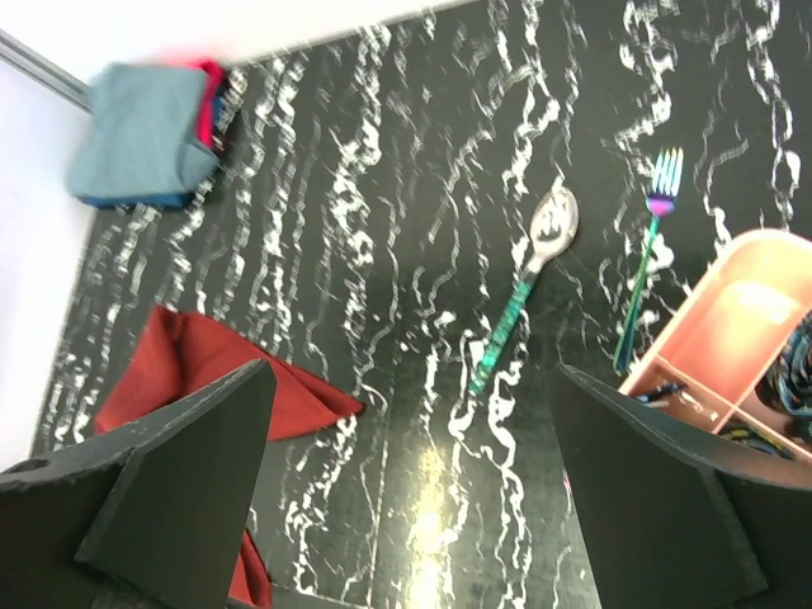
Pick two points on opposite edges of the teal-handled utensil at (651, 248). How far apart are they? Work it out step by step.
Physical size ~ 21.6 cm
Edges: (626, 370), (672, 149)
Size in the image = sqrt((672 - 626)**2 + (370 - 149)**2) = 226 px
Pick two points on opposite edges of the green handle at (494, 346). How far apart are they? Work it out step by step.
Physical size ~ 12.4 cm
Edges: (473, 392), (528, 277)
Size in the image = sqrt((528 - 473)**2 + (392 - 277)**2) = 127 px
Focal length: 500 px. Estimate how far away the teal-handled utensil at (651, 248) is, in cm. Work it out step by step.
Distance from the camera = focal length * physical size / size in the image = 500 * 21.6 / 226 = 47.8 cm
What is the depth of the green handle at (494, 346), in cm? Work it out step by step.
Distance from the camera = focal length * physical size / size in the image = 500 * 12.4 / 127 = 48.8 cm
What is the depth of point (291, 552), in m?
0.519
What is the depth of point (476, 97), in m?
0.573
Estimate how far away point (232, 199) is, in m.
0.694
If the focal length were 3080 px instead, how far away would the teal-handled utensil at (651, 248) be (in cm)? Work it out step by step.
Distance from the camera = focal length * physical size / size in the image = 3080 * 21.6 / 226 = 294.4 cm
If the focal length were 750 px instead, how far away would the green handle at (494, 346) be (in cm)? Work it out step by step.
Distance from the camera = focal length * physical size / size in the image = 750 * 12.4 / 127 = 73.2 cm
